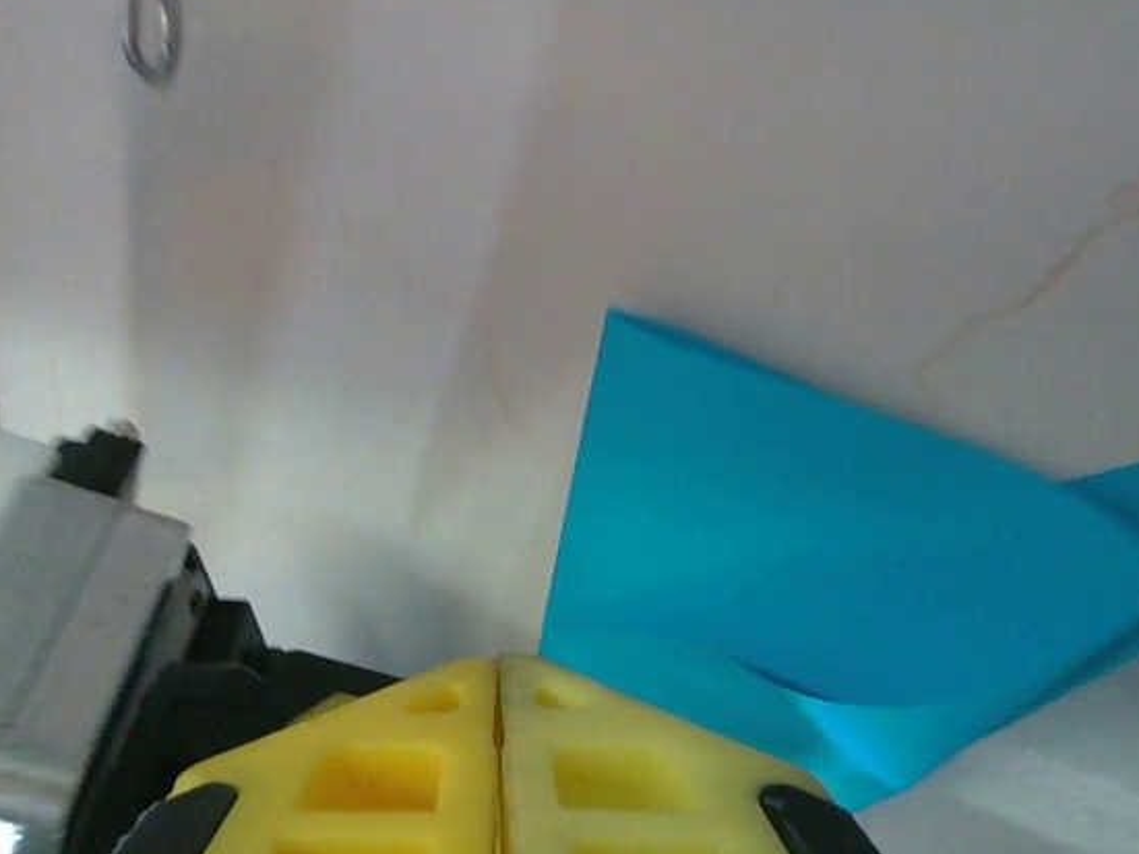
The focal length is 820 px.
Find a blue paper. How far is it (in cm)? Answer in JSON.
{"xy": [834, 584], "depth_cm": 11.2}
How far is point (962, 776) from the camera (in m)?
0.105
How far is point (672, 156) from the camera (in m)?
0.128
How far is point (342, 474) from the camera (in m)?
0.221
